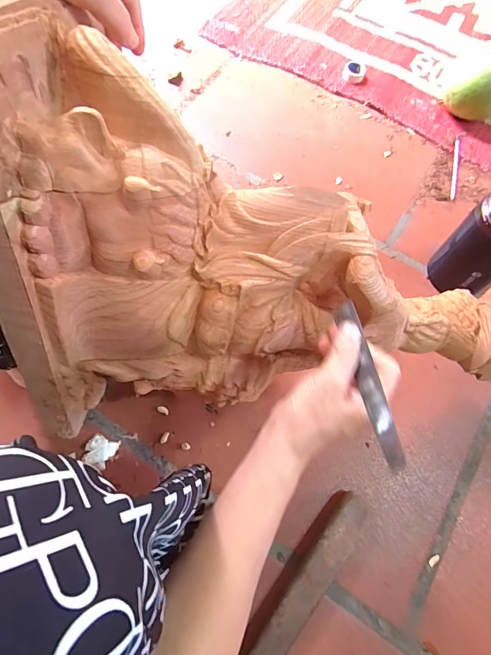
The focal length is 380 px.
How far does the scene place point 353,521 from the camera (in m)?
0.490

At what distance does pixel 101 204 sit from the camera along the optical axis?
0.898 ft

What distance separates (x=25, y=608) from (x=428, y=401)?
59.9 centimetres

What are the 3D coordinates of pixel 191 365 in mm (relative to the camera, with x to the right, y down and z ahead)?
(-62, 44, 439)

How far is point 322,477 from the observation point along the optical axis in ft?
1.791

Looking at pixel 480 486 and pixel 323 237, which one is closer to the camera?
pixel 323 237

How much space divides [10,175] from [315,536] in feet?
1.670

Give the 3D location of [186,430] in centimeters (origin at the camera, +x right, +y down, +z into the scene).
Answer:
(-8.8, 15.3, 56.1)

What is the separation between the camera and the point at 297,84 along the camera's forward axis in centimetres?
84.7

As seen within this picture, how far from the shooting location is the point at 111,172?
274mm

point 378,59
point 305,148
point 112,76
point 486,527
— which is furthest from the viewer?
point 378,59

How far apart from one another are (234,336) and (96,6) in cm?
28.8

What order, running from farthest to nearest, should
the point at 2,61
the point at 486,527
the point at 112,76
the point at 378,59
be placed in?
the point at 378,59 → the point at 486,527 → the point at 112,76 → the point at 2,61

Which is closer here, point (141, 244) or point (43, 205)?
point (43, 205)

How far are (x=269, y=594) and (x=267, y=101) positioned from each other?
90.2 cm

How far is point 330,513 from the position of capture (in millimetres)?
504

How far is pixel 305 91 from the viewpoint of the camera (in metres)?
0.832

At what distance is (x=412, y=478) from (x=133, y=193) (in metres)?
0.526

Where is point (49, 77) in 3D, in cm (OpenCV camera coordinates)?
(-14.0, -17.9, 27.0)

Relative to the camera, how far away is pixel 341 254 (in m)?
0.341

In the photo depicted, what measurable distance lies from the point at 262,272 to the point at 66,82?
0.683ft

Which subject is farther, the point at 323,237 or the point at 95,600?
the point at 323,237

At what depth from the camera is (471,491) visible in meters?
0.549
